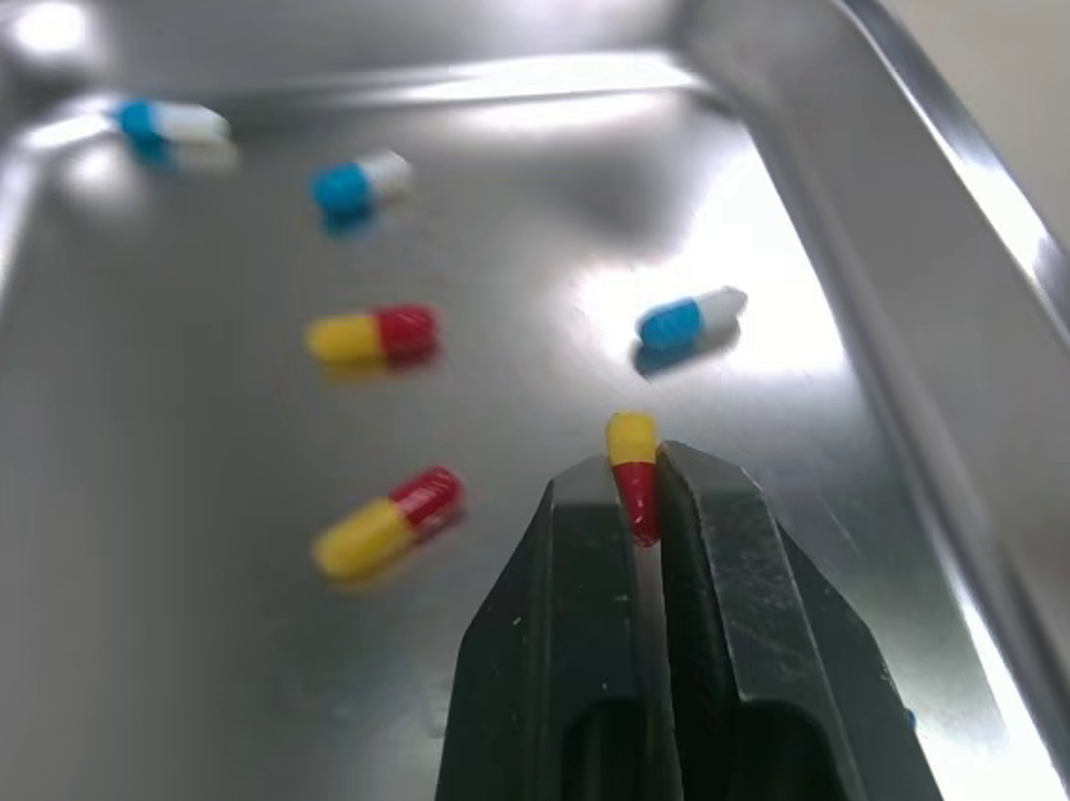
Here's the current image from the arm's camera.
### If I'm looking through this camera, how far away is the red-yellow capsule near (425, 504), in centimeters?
11

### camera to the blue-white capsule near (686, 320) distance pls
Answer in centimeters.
13

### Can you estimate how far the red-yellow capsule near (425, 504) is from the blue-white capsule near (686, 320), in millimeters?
57

